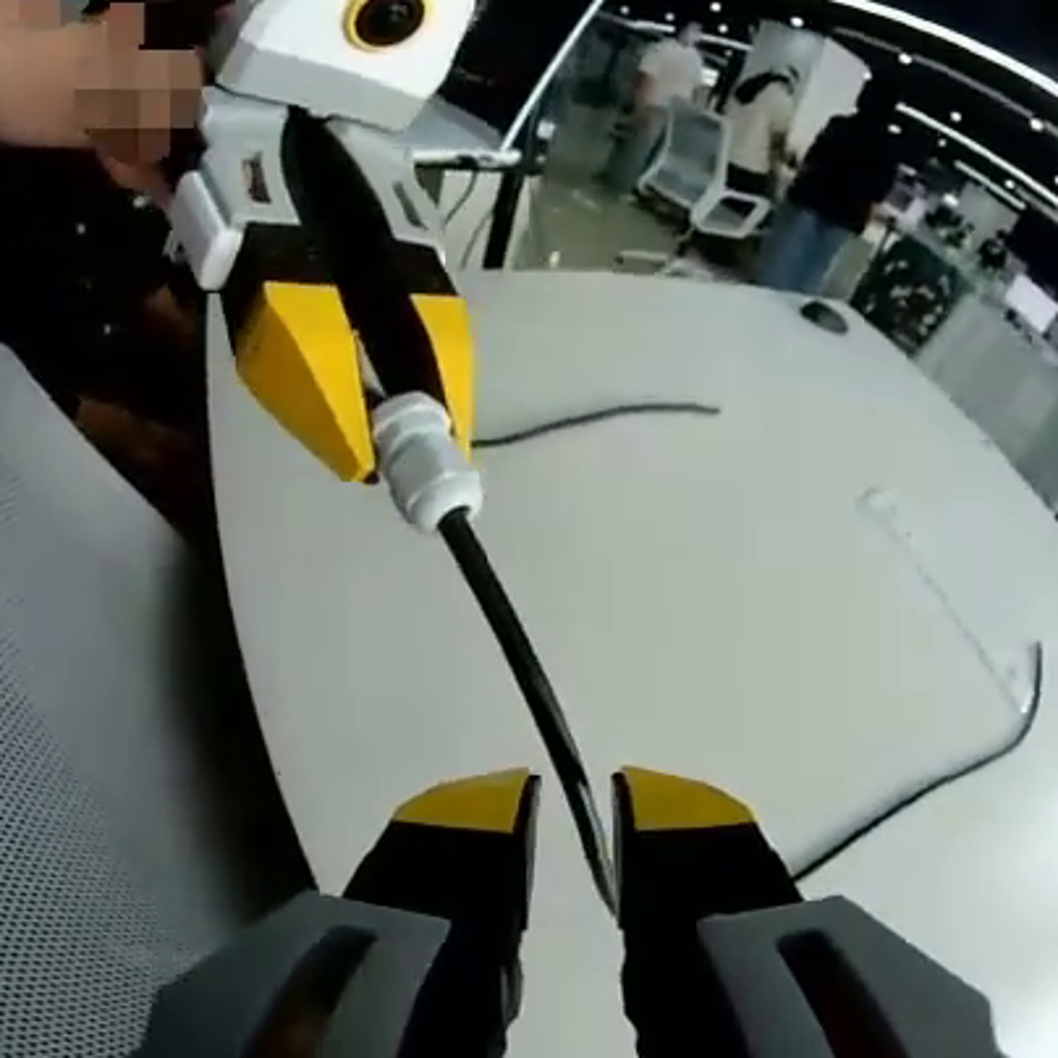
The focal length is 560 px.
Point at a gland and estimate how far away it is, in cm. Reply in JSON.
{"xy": [430, 472], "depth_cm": 11.3}
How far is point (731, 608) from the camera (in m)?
0.38
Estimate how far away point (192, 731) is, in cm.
22.9
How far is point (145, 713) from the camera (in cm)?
21.8
